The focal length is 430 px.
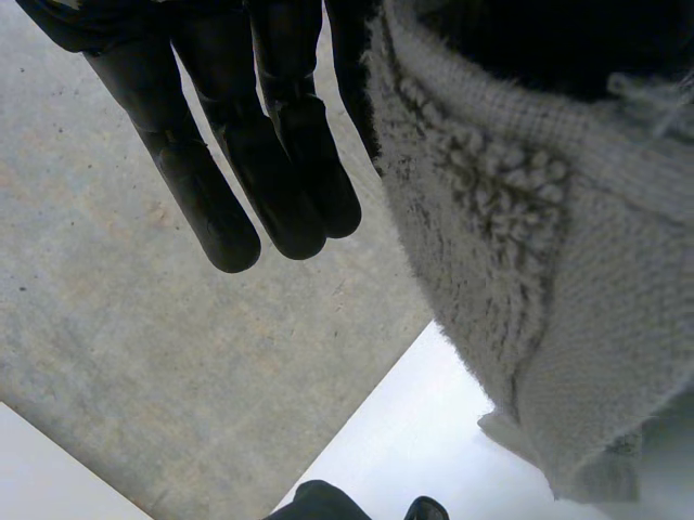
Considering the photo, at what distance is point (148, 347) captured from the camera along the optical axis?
0.600 meters

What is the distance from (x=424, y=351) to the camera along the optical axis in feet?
1.952

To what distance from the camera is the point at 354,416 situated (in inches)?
25.01

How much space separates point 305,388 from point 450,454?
30.0 centimetres

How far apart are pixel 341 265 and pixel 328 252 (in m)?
0.028

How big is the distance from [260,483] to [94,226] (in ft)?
1.441

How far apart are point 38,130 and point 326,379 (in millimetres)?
538

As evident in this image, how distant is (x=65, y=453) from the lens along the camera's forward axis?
0.575 m

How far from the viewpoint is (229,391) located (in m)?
0.617

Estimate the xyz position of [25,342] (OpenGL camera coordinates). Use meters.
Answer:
(-0.439, -0.108, -0.574)

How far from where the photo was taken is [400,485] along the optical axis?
0.407 meters

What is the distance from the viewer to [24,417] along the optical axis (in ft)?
1.871

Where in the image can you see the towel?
[521,272]

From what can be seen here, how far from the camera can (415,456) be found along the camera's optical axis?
0.421m

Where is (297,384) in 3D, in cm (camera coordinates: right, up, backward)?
(-7.5, -18.0, -63.4)
